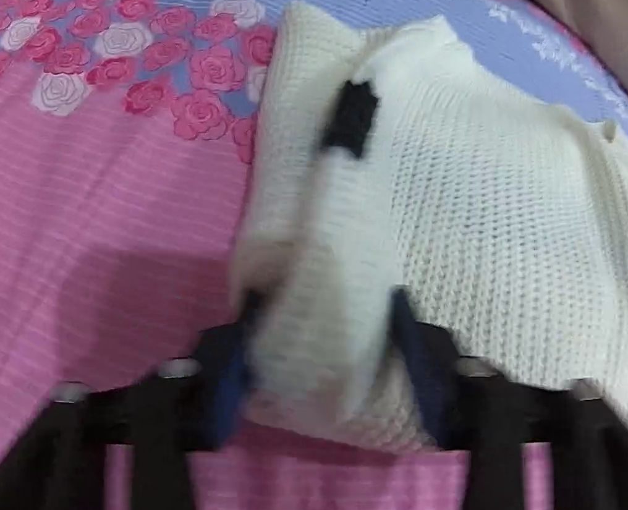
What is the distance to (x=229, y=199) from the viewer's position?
17.1 centimetres

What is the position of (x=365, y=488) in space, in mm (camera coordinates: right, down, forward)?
(19, 93, 130)

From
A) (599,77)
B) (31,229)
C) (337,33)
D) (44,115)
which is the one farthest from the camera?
(599,77)

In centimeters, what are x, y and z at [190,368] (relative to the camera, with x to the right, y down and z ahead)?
(-2.8, 2.7, 8.3)

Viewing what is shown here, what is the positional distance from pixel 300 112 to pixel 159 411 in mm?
143

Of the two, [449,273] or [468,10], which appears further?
[468,10]

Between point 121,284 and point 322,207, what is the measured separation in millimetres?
85

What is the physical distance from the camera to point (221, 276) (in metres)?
0.15

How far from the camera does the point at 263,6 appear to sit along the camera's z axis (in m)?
0.23

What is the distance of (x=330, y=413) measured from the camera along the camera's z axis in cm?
11.3

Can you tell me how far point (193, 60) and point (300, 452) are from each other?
0.21m

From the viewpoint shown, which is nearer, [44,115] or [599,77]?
[44,115]

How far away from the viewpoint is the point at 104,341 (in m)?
0.13

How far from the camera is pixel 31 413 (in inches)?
4.14

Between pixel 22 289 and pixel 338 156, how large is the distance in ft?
0.47

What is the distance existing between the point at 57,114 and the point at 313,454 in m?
0.20

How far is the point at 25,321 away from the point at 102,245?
0.05 metres

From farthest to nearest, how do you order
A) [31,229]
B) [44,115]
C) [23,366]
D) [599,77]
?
[599,77] > [44,115] > [31,229] > [23,366]

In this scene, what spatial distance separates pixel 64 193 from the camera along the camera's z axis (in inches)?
5.79

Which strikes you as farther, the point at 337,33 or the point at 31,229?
the point at 337,33

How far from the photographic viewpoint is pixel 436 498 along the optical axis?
0.13m

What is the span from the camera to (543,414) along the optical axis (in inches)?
2.75

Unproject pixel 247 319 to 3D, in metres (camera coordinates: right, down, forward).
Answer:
(-0.019, 0.019, 0.110)
